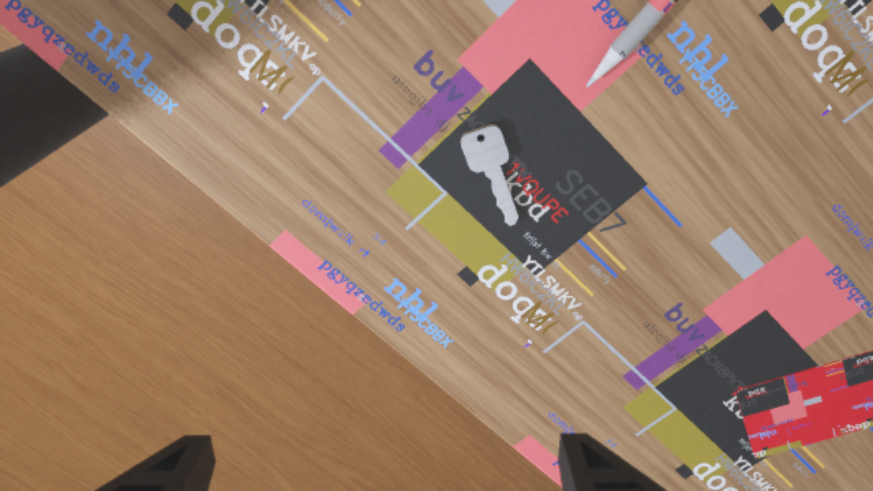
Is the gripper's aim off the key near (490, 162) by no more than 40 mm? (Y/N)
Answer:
N
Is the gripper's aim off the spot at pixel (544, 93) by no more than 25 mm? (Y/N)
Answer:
N
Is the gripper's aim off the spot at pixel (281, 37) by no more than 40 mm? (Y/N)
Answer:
N
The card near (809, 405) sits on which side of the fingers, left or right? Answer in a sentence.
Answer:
To center on the card near (809, 405), the arm must translate right.
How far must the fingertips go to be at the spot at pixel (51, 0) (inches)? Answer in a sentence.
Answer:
Measured from the fingertips, the spot at pixel (51, 0) is 12.0 in away.
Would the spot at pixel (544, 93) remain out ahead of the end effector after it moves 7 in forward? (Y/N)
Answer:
Y
